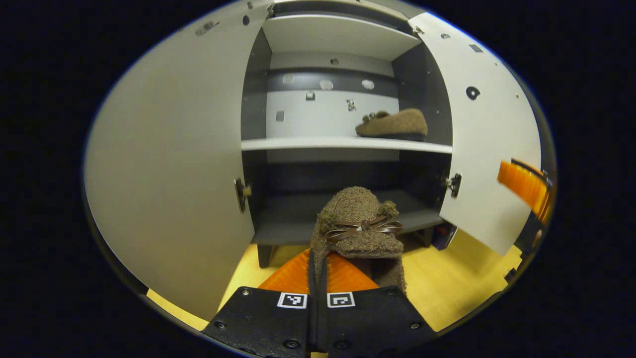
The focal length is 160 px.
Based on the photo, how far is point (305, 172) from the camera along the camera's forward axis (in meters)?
0.517

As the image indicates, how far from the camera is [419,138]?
264mm

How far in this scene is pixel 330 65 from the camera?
40.9 cm

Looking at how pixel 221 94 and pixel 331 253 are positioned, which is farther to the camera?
pixel 221 94

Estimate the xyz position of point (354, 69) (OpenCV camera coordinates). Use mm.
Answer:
(130, -455, 418)

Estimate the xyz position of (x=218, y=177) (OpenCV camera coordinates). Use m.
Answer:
(-0.124, -0.007, 0.172)

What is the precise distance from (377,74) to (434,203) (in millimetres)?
534

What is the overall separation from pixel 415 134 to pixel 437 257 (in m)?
0.373

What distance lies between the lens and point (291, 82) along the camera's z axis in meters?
0.425

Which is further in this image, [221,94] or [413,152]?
[413,152]

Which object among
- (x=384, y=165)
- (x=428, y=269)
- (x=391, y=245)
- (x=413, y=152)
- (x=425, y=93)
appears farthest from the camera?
(x=384, y=165)

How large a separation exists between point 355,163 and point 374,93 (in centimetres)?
30.3

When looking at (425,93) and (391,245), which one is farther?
(425,93)

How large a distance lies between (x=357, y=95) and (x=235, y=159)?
463mm

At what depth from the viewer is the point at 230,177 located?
0.674 ft

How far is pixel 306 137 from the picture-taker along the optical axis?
1.645 feet

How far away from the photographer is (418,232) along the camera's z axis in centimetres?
37.5

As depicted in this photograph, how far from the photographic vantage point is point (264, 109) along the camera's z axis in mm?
425

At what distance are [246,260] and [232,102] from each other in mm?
405

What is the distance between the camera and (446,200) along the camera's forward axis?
297 mm

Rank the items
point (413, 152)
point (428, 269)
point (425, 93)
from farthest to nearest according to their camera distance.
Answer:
point (413, 152) → point (425, 93) → point (428, 269)

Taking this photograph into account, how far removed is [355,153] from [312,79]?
0.327 meters

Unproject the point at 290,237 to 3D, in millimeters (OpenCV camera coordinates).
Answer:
(-52, 120, 286)
